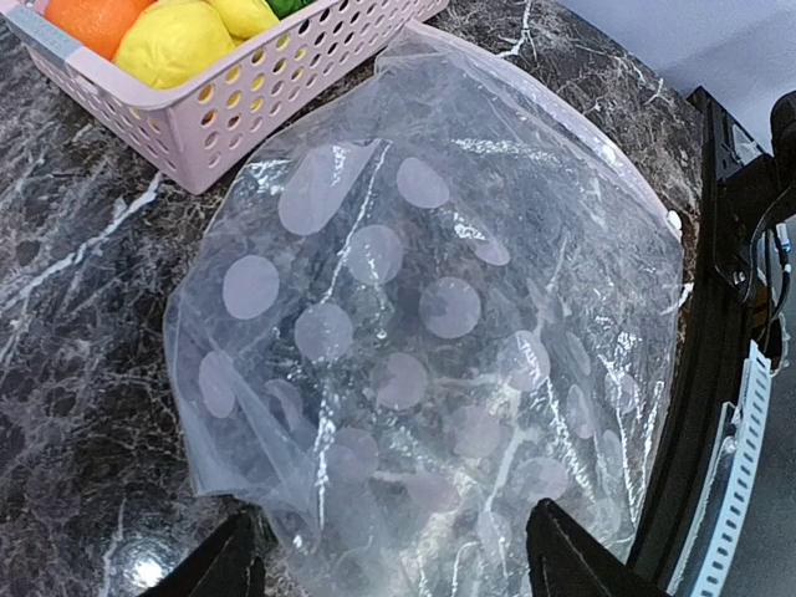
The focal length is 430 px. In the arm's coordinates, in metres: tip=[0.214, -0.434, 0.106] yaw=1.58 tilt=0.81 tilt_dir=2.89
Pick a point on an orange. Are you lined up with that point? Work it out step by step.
Orange: pixel (97, 24)
Going straight down, the gripper lands at: (345, 493)
Offset right in the image ≈ -0.153 m
Offset up in the image ≈ 0.216 m
Image right, in the arm's axes = (cos(yaw), sin(yaw)) = (cos(1.58), sin(1.58)) = (-0.009, 1.000)
Image up, in the arm's axes = (-sin(yaw), cos(yaw)) = (-1.000, -0.009)
Move = offset right × image right + offset up × image up = -0.153 × (-0.009, 1.000) + 0.216 × (-1.000, -0.009) = (-0.215, -0.155) m
Target = tip + move = (0.214, -0.434) + (-0.215, -0.155) = (-0.001, -0.589) m
Length of the move = √((-0.215)² + (-0.155)²) = 0.265 m
Lined up (within 0.02 m)? 0.265 ≥ 0.02, so no
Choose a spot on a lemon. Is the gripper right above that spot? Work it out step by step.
Lemon: pixel (178, 37)
Going straight down, the gripper lands at: (345, 493)
Offset right in the image ≈ -0.092 m
Offset up in the image ≈ 0.185 m
Image right, in the arm's axes = (cos(yaw), sin(yaw)) = (cos(1.58), sin(1.58)) = (-0.009, 1.000)
Image up, in the arm's axes = (-sin(yaw), cos(yaw)) = (-1.000, -0.009)
Move = offset right × image right + offset up × image up = -0.092 × (-0.009, 1.000) + 0.185 × (-1.000, -0.009) = (-0.184, -0.094) m
Target = tip + move = (0.214, -0.434) + (-0.184, -0.094) = (0.030, -0.528) m
Length of the move = √((-0.184)² + (-0.094)²) = 0.207 m
Lined up (within 0.02 m)? 0.207 ≥ 0.02, so no
